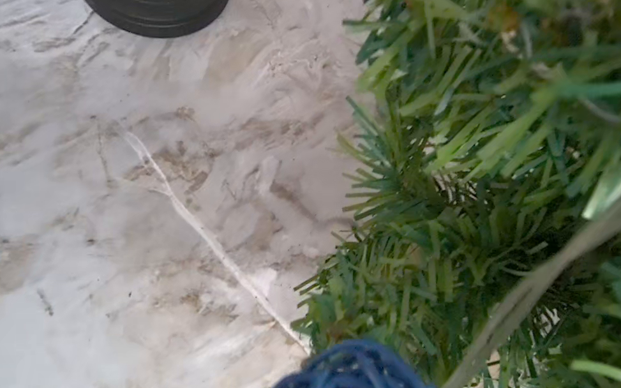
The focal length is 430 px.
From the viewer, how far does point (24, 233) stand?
0.277 meters

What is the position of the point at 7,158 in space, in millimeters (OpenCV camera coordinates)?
(-192, -20, 289)

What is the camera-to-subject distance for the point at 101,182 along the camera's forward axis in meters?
0.295

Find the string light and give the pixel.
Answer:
[584, 238]

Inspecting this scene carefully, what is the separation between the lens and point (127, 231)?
0.288 m

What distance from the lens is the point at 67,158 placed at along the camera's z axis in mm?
296

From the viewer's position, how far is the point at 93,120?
30.7 centimetres

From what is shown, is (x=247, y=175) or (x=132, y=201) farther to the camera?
(x=247, y=175)

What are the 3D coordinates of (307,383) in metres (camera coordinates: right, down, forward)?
(0.000, 0.032, 0.075)

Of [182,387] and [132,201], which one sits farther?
[132,201]

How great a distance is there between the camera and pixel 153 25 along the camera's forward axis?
326 mm

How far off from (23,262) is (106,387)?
0.289ft

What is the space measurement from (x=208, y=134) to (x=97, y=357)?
0.507 feet

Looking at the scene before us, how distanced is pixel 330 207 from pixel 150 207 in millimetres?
125

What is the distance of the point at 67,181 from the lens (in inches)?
11.47

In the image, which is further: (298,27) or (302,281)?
(298,27)

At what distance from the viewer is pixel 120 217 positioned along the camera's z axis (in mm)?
291

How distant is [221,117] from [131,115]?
2.39 inches
